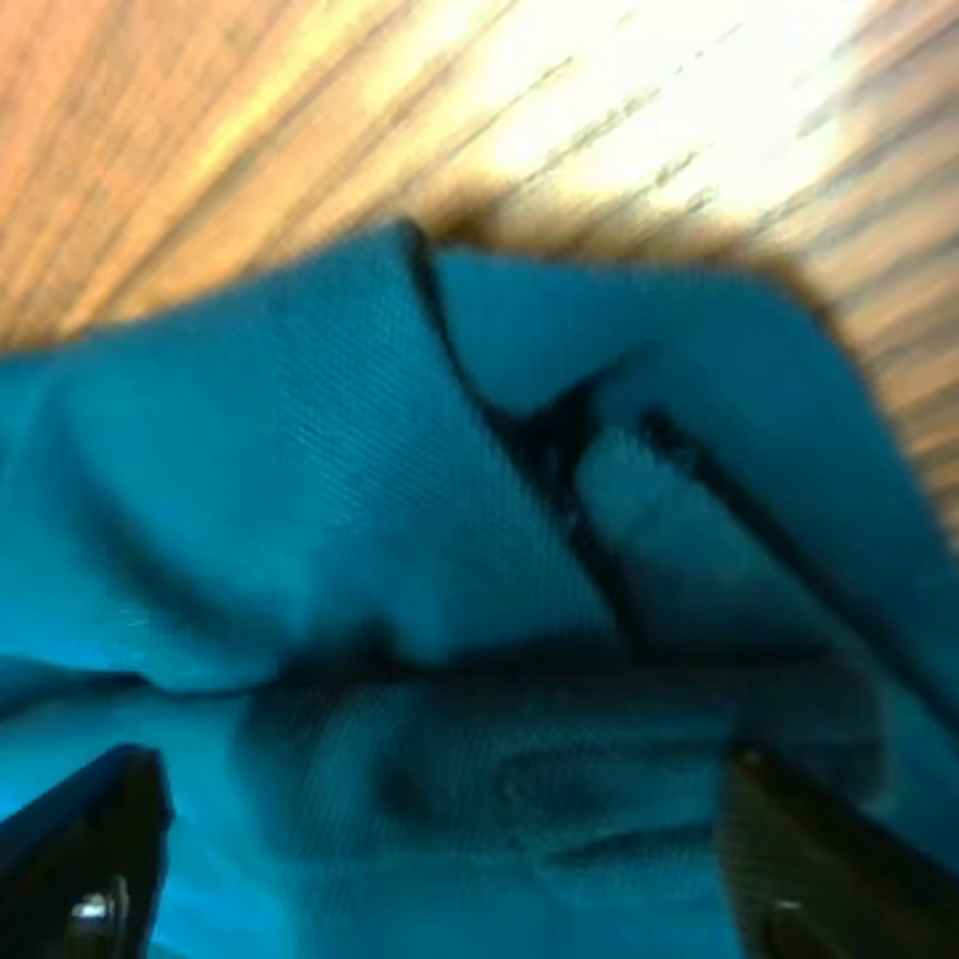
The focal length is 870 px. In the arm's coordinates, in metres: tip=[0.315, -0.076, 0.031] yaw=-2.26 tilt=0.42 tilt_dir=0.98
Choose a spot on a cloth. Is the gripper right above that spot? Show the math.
Cloth: at (438, 534)
Going straight down, the gripper lands at: (493, 699)
Gap right in the image ≈ -0.009 m
Gap up in the image ≈ 0.020 m
Image right, in the arm's axes = (cos(yaw), sin(yaw)) = (cos(-2.26), sin(-2.26)) = (-0.636, -0.772)
Image up, in the arm's axes = (-sin(yaw), cos(yaw)) = (0.772, -0.636)
Move = gap right × image right + gap up × image up = -0.009 × (-0.636, -0.772) + 0.020 × (0.772, -0.636) = (0.021, -0.006) m
Target = tip + move = (0.315, -0.076) + (0.021, -0.006) = (0.336, -0.082) m
Length of the move = √(0.021² + (-0.006)²) = 0.022 m
Lined up (within 0.02 m)? 0.022 ≥ 0.02, so no
